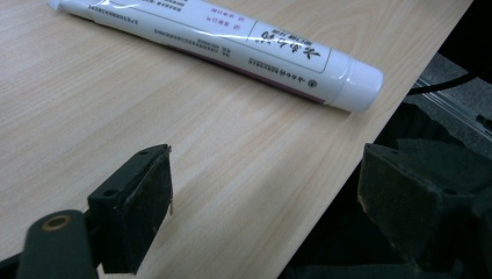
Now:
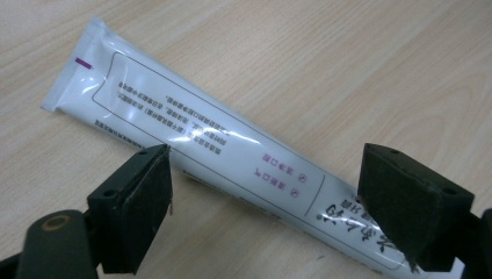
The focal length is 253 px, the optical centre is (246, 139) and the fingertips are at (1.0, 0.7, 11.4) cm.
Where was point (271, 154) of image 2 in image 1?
[217, 8]
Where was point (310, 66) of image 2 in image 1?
out of view
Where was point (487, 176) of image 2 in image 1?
[398, 58]
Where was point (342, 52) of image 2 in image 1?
out of view
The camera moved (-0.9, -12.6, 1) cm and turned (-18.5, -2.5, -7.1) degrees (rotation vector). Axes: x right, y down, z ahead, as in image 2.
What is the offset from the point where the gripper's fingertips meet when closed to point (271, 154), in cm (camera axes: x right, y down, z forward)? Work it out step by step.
Match in image 1: (217, 8)
Lens distortion: small
Corrected for the turn = (217, 8) rotated by (18.5, 2.5, 7.1) degrees = (249, -124)
Parallax in y = -124 - 154 = -278 px
Pixels from centre = -124 - 139 = -263 px
Depth = (focal length · move down - pixels from centre · move ahead) / parallax = (253 · (-12.6) - (-263) · 1) / (-278) = (-3187.8 - (-263)) / (-278) = -2924.8 / (-278) = 10.5 cm
Right of the camera = (x - centre x) · depth / focal length = (271 - 246) · 10.5 / 253 = 1.0 cm
Down from the camera = (y - centre y) · depth / focal length = (154 - 139) · 10.5 / 253 = 0.6 cm
Offset = (right, down, depth) - fingertips = (1.0, 0.6, 10.5) - (1.0, 0.7, 11.4) = (0.0, -0.1, -0.9) cm
Between the fingers? yes
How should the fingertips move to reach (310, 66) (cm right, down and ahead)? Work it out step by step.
Match in image 1: out of view, so can't triangulate
Depth ≈ 14.1 cm
Right of the camera = (x - centre x) · depth / focal length = (310 - 246) · 14.1 / 253 = 3.6 cm
Down from the camera = (y - centre y) · depth / focal length = (66 - 139) · 14.1 / 253 = -4.1 cm
Offset = (right, down, depth) - fingertips = (3.6, -4.1, 14.1) - (1.0, 0.7, 11.4) = (2.6, -4.8, 2.7) cm
Between the fingers? no
